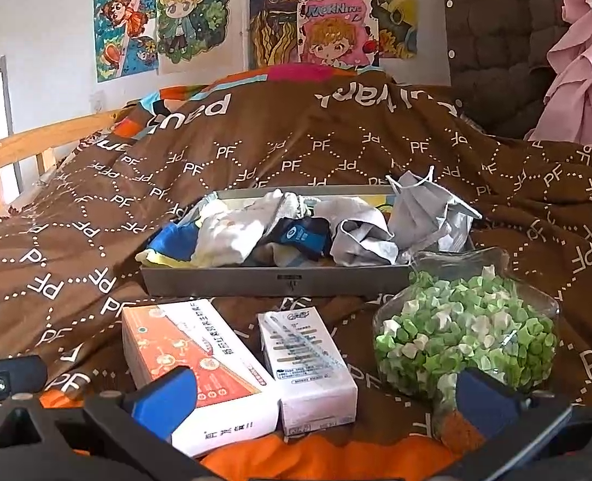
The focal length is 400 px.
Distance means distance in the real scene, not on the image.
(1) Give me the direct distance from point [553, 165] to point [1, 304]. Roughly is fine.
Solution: Best guess: 67 cm.
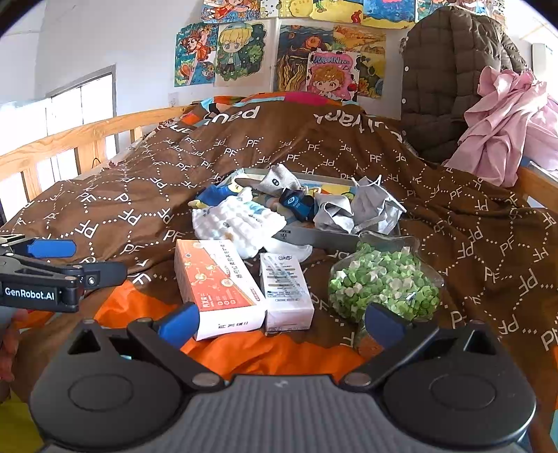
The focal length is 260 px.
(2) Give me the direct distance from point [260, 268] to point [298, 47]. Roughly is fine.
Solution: Best guess: 116 cm.
